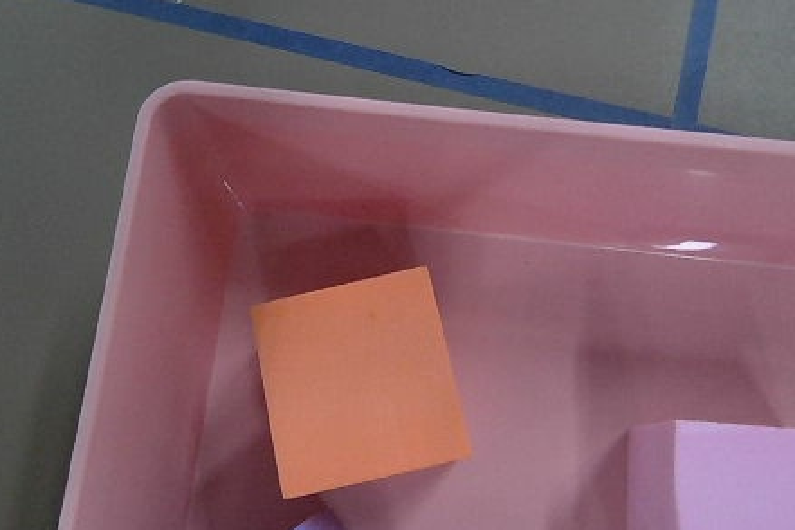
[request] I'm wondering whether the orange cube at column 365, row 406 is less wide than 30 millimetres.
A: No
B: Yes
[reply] A
